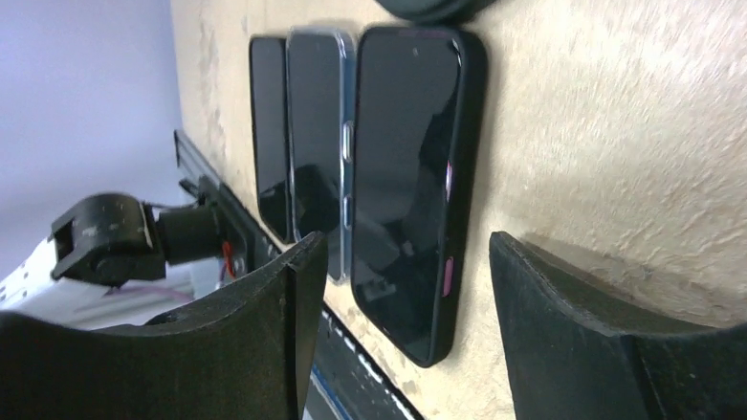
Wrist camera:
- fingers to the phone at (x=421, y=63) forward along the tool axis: 6.0 cm
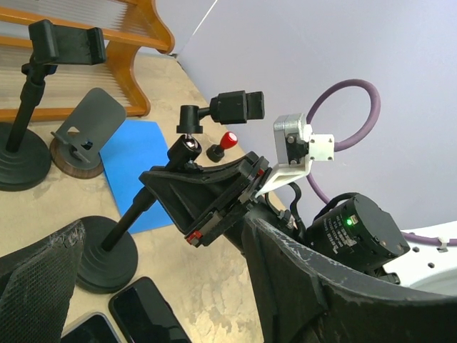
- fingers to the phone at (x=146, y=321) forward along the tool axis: 4.8 cm
